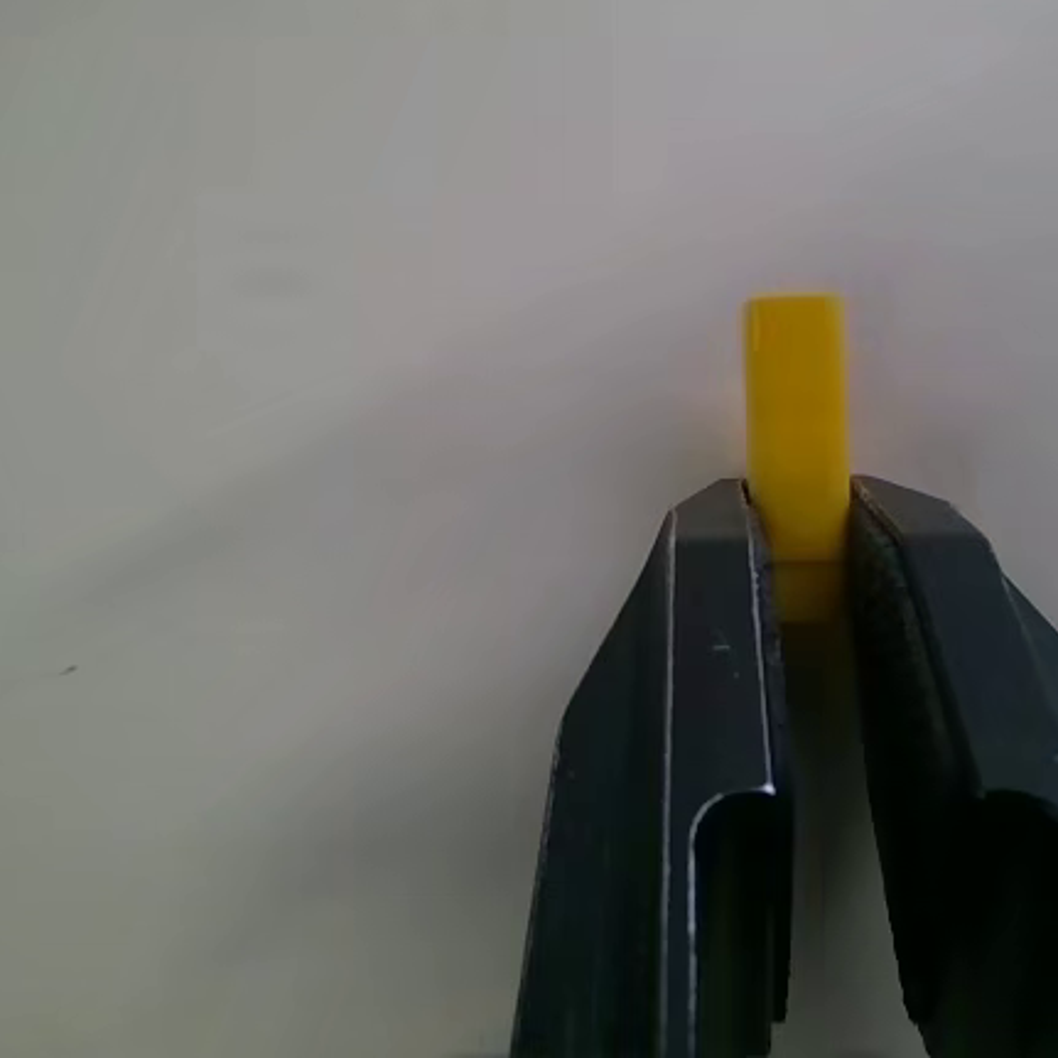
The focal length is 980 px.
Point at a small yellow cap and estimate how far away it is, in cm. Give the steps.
Location: (794, 418)
Edge pixels: (793, 298), (801, 619)
Size in the image = sqrt((801 - 793)^2 + (619 - 298)^2) = 321 px
Physical size ≈ 3.0 cm
Depth = focal length * physical size / size in the image = 980 * 3.0 / 321 = 9.2 cm
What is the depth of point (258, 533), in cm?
11.1
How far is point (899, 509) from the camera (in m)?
0.08
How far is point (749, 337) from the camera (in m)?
0.09
